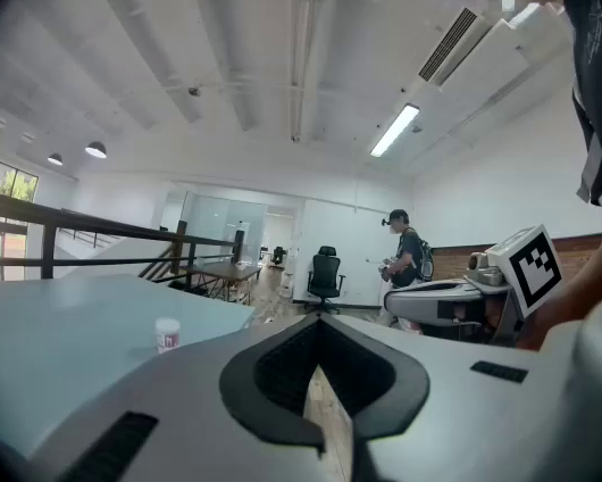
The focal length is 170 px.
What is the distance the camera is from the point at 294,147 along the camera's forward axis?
3345mm

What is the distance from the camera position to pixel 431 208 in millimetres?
2869

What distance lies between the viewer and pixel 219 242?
7.732 ft

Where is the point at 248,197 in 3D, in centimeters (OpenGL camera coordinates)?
(-157.1, 127.6, -487.9)

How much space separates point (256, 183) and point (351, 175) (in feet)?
6.555

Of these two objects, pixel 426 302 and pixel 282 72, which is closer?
pixel 426 302

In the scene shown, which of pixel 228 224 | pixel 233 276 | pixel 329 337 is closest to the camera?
pixel 329 337

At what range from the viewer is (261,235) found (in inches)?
195.51

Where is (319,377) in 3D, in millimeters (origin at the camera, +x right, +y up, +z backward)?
(142, -1192, -1279)

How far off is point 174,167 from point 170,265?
2.148m

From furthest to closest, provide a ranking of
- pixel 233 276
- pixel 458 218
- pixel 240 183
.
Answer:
pixel 240 183 > pixel 458 218 > pixel 233 276

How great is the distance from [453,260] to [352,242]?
1.901 metres

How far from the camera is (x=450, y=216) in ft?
7.789

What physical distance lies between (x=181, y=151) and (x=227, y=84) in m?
2.324

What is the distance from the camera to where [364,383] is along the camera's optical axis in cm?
6.6

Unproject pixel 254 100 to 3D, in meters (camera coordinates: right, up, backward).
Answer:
(-0.889, 2.540, -2.529)

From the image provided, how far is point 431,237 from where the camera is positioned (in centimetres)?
281.1

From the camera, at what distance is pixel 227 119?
3.157 meters

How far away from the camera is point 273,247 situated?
5256 millimetres

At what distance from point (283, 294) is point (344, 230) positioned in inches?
77.14

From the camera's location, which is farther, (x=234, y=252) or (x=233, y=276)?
(x=234, y=252)

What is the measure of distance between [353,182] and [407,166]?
133.3 centimetres

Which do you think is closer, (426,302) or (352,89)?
(426,302)
